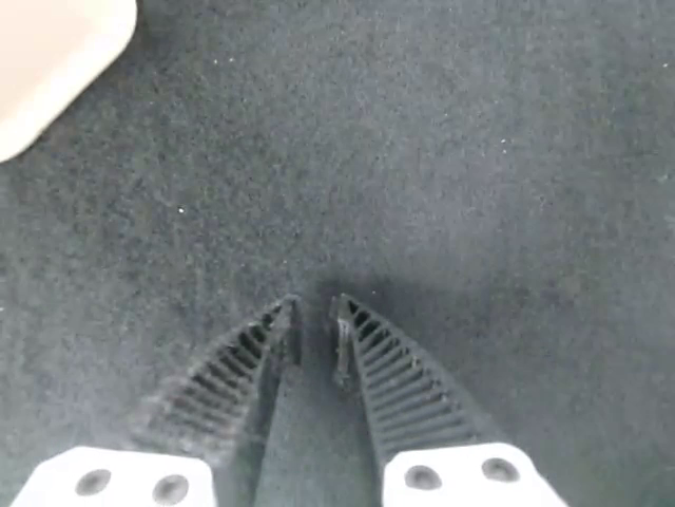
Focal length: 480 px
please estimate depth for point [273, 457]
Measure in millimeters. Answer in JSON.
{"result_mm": 136}

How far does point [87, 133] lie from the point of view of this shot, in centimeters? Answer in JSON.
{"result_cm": 13.9}

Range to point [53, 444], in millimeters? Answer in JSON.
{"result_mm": 132}

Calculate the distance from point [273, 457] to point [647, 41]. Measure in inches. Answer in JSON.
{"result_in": 6.8}

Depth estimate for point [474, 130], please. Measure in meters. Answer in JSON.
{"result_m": 0.145}

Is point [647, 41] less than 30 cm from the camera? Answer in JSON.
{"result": true}

